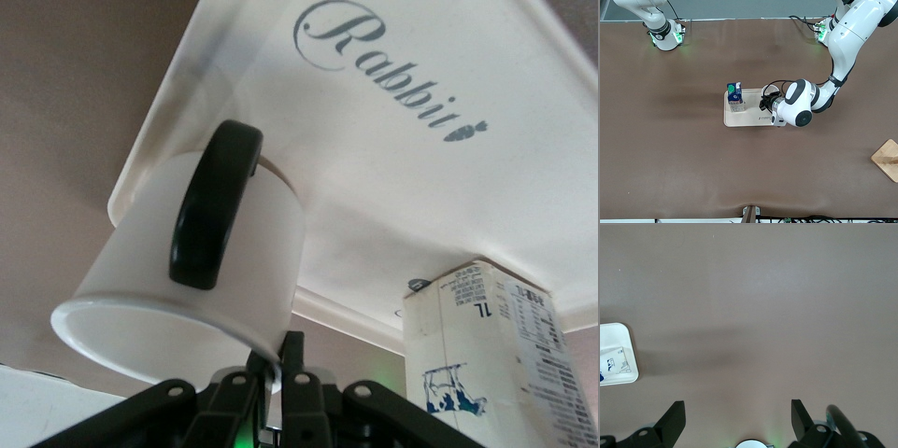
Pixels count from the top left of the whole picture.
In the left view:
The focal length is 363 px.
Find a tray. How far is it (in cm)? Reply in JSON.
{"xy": [393, 177], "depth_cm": 17.6}
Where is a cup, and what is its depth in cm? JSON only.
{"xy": [191, 265], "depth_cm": 11.3}
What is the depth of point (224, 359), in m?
0.185
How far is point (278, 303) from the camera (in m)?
0.143
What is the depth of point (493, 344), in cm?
19.0
